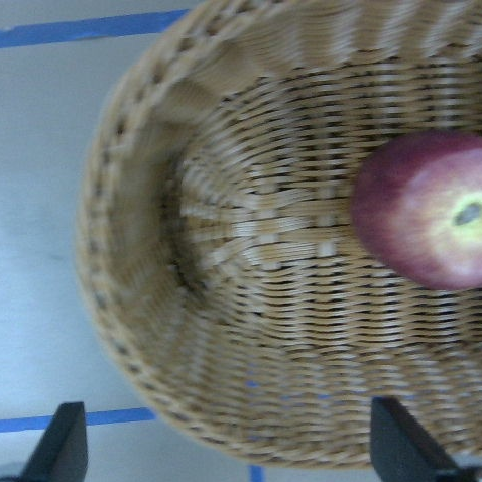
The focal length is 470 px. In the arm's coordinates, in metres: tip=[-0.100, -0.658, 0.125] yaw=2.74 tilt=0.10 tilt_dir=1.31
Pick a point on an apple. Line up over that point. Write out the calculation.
Apple: at (432, 201)
Going straight down, the gripper lands at: (207, 297)
Error right in the image ≈ 0.092 m
Error up in the image ≈ 0.064 m
Image right, in the arm's axes = (cos(yaw), sin(yaw)) = (cos(2.74), sin(2.74)) = (-0.920, 0.391)
Image up, in the arm's axes = (-sin(yaw), cos(yaw)) = (-0.391, -0.920)
Move = error right * image right + error up * image up = 0.092 * (-0.920, 0.391) + 0.064 * (-0.391, -0.920) = (-0.110, -0.023) m
Goal = tip + move = (-0.100, -0.658) + (-0.110, -0.023) = (-0.210, -0.681) m
Length of the move = sqrt((-0.110)^2 + (-0.023)^2) = 0.112 m
Lined up before the move (within 0.02 m)? 0.112 >= 0.02, so no
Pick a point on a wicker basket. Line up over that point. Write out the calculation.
Wicker basket: at (241, 305)
Going straight down, the gripper lands at: (207, 297)
Error right in the image ≈ 0.019 m
Error up in the image ≈ -0.005 m
Image right, in the arm's axes = (cos(yaw), sin(yaw)) = (cos(2.74), sin(2.74)) = (-0.920, 0.391)
Image up, in the arm's axes = (-sin(yaw), cos(yaw)) = (-0.391, -0.920)
Move = error right * image right + error up * image up = 0.019 * (-0.920, 0.391) + (-0.005) * (-0.391, -0.920) = (-0.016, 0.012) m
Goal = tip + move = (-0.100, -0.658) + (-0.016, 0.012) = (-0.116, -0.646) m
Length of the move = sqrt((-0.016)^2 + 0.012^2) = 0.02000 m
Lined up before the move (within 0.02 m)? 0.02000 >= 0.02, so no
